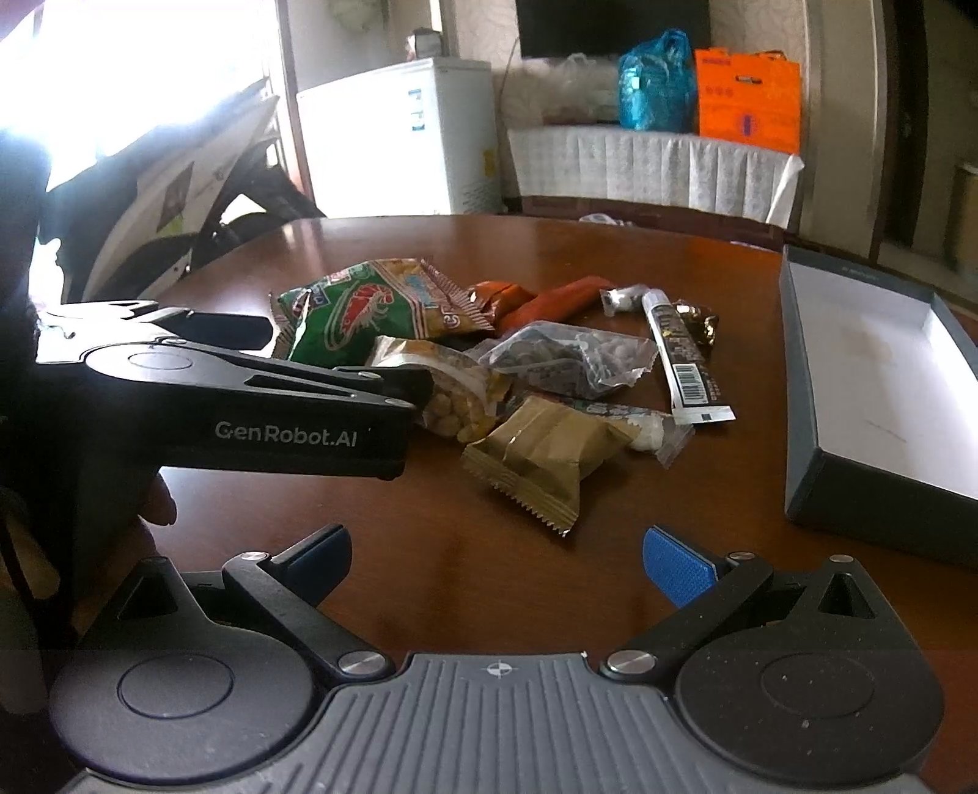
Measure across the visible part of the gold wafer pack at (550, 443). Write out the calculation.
True size ≈ 4.7 cm
Edge pixels: (511, 498), (575, 409)
Size in the image = sqrt((575 - 511)^2 + (498 - 409)^2) = 110 px
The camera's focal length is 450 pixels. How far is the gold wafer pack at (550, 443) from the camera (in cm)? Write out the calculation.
Distance = focal length * true size / size in the image = 450 * 4.7 / 110 = 19.2 cm
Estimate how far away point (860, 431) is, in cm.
18.4
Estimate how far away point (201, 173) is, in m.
0.77
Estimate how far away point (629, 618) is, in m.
0.14
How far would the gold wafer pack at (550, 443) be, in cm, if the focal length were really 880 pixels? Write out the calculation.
Distance = focal length * true size / size in the image = 880 * 4.7 / 110 = 37.6 cm
